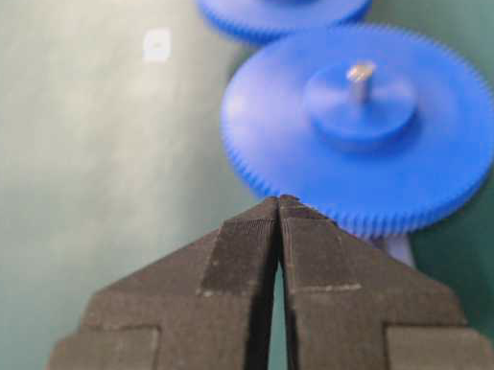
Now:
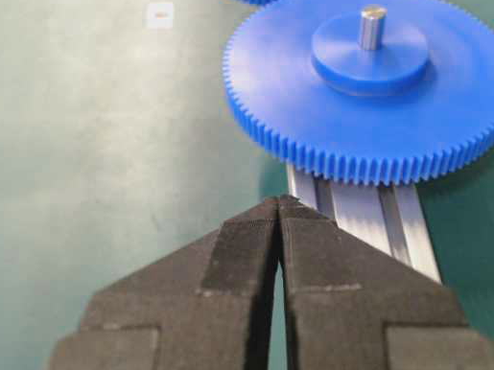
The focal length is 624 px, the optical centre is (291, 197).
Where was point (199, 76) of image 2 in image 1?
[197, 112]
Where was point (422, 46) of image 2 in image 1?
[408, 100]
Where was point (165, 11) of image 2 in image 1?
[161, 42]
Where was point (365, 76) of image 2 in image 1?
[355, 129]
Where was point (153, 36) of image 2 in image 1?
[151, 69]
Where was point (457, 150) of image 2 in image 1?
[441, 204]
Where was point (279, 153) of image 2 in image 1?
hidden
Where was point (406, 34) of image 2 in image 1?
[394, 88]
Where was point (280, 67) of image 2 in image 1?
[275, 119]
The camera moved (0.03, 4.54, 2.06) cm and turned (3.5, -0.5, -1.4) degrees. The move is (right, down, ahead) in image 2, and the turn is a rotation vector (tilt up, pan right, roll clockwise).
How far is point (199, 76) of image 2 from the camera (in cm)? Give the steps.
Match in image 1: (197, 112)
Lens distortion: small
With the camera's turn undone = (197, 112) rotated by (-3.5, 0.5, 1.4) degrees = (205, 148)
Parallax in y = 148 - 76 = 72 px
Pixels from centre = 148 - 197 = -49 px
Depth = (focal length × move down - pixels from centre × move ahead) / parallax = (624 × 4.54 - (-49) × 2.06) / 72 = (2832.96 - (-100.94)) / 72 = 2933.9 / 72 = 40.7 cm
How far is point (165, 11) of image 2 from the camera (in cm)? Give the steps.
Match in image 1: (161, 42)
Lens distortion: small
With the camera's turn undone = (161, 42) rotated by (-3.5, 0.5, 1.4) degrees = (172, 79)
Parallax in y = 79 - 11 = 68 px
Pixels from centre = 79 - 197 = -118 px
Depth = (focal length × move down - pixels from centre × move ahead) / parallax = (624 × 4.54 - (-118) × 2.06) / 68 = (2832.96 - (-243.08)) / 68 = 3076.04 / 68 = 45.2 cm
